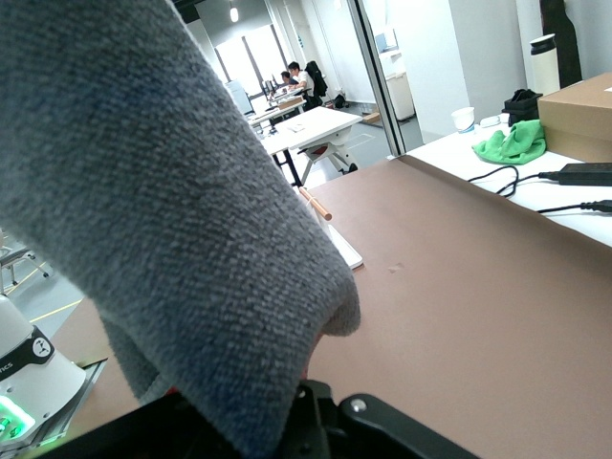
> how far away is pixel (x=96, y=147) from the camera in this shot
About 8.5 cm.
> Judging by depth only, is pixel (x=440, y=260) nearer to the viewer than the cloth at pixel (x=163, y=210)?
No.
> farther from camera: pixel (x=173, y=59) or pixel (x=78, y=326)?
Pixel (x=78, y=326).
> Find the real distance, not the image one, between pixel (x=440, y=260) and the cloth at pixel (x=163, y=210).
About 62.4 cm.
> If I'm looking through this camera, how far away is pixel (x=109, y=110)?
About 8.5 cm.
> Distance of pixel (x=241, y=295) from camera < 16 cm?
Yes.
